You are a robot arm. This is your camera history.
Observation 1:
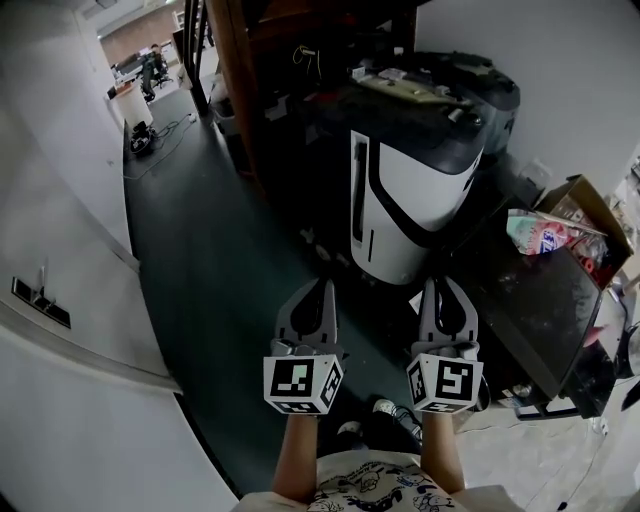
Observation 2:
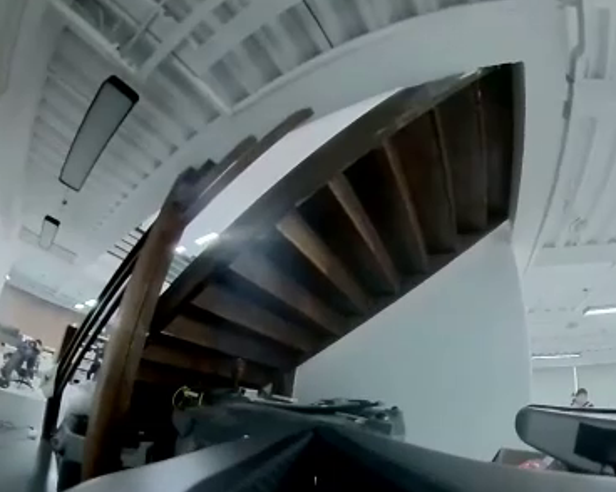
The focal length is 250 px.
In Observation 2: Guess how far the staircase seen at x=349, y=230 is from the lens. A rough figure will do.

139 centimeters.

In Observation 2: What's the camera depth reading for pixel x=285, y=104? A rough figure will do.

134 centimeters.

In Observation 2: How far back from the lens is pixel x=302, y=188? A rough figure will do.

112 centimeters.

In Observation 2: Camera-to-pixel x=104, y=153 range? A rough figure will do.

201 centimeters.

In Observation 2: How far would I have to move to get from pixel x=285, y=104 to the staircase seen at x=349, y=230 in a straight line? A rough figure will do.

76 centimeters.

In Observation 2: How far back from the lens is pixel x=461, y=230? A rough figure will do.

192 centimeters.

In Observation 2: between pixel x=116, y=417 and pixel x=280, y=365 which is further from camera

Pixel x=280, y=365.

